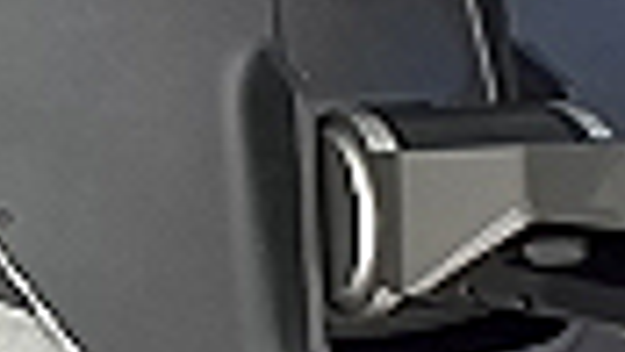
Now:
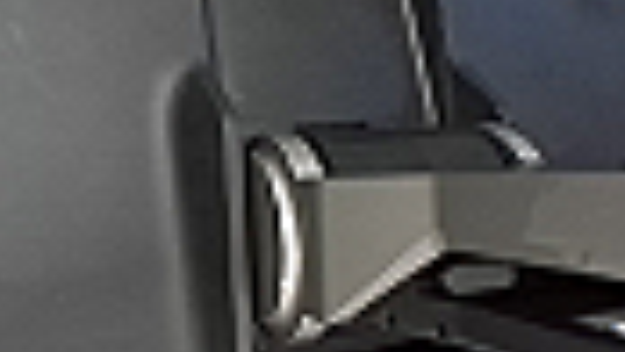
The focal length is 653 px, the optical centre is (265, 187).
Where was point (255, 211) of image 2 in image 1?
[326, 187]
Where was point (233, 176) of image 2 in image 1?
[305, 151]
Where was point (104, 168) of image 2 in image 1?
[178, 146]
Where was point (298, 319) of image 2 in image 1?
[372, 292]
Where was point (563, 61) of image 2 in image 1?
out of view
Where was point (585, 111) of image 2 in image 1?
out of view
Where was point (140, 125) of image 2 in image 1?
[211, 104]
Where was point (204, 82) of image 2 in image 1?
[275, 60]
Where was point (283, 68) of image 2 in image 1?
[346, 48]
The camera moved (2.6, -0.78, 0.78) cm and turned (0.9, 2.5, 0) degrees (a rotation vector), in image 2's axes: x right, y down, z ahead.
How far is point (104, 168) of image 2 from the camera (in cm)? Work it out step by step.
In image 1: (178, 146)
Lens distortion: small
With the camera's turn undone = (178, 146) rotated by (-0.9, -2.5, 0) degrees = (149, 156)
Parallax in x = 149 - 104 = 45 px
Pixels from centre = 149 - 265 = -116 px
Depth = (focal length * move right - pixels from centre * move ahead) / parallax = (653 * 2.6 - (-116) * 0.78) / 45 = (1697.8 - (-90.48)) / 45 = 1788.28 / 45 = 39.7 cm
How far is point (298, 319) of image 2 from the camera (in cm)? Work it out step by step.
In image 1: (372, 292)
Lens distortion: small
With the camera's turn undone = (372, 292) rotated by (-0.9, -2.5, 0) degrees = (343, 302)
Parallax in x = 343 - 298 = 45 px
Pixels from centre = 343 - 265 = 78 px
Depth = (focal length * move right - pixels from centre * move ahead) / parallax = (653 * 2.6 - 78 * 0.78) / 45 = (1697.8 - 60.84) / 45 = 1636.96 / 45 = 36.4 cm
